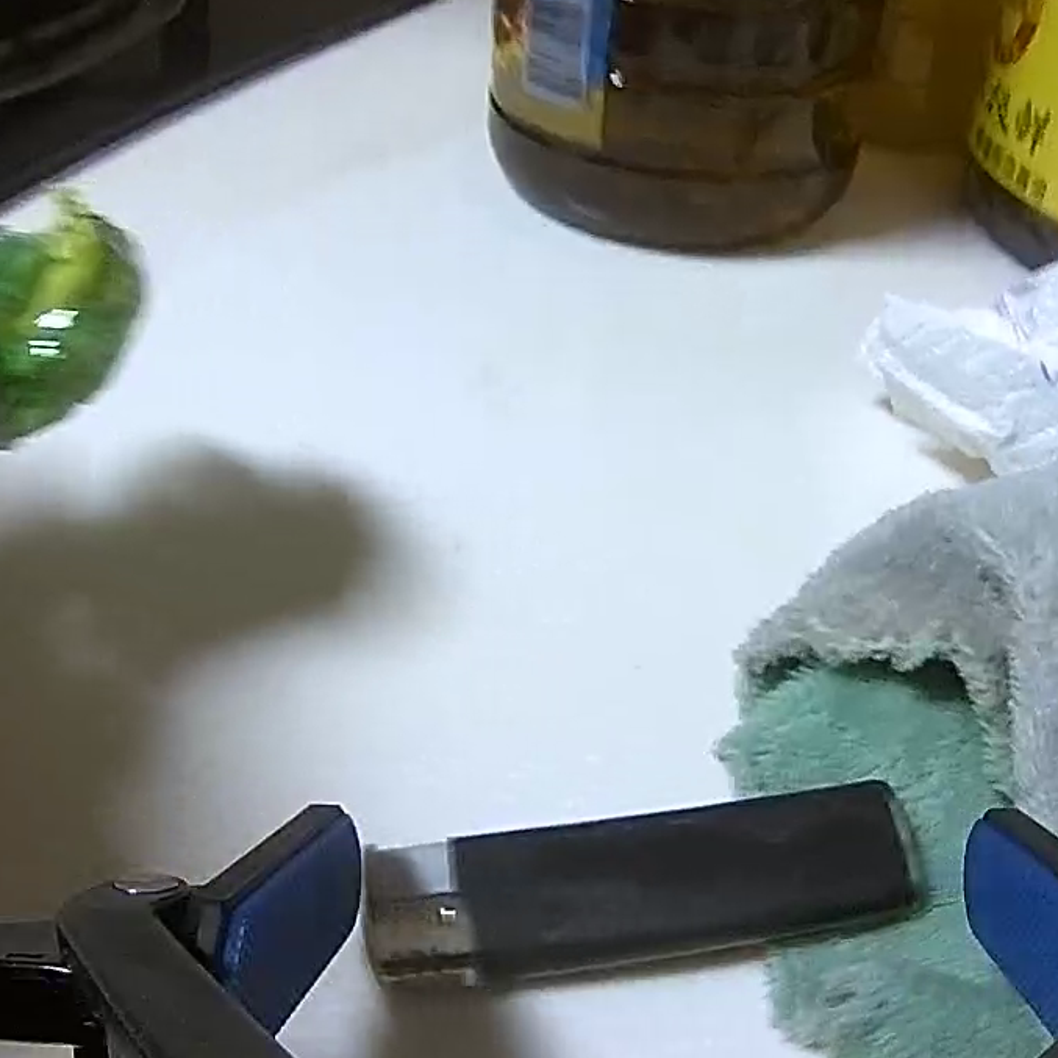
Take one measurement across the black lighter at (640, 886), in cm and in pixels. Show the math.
Actual size ≈ 2.2 cm
Opposite edges: (631, 816), (652, 966)
Size in the image = √((652 - 631)² + (966 - 816)²) = 151 px
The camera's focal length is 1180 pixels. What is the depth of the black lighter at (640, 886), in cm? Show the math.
Distance = focal length · actual size / size in the image = 1180 · 2.2 / 151 = 17.2 cm
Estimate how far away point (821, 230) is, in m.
0.326
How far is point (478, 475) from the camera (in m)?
0.235
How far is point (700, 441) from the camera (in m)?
0.250
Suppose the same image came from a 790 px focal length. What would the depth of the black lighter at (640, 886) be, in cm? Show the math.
Distance = focal length · actual size / size in the image = 790 · 2.2 / 151 = 11.5 cm
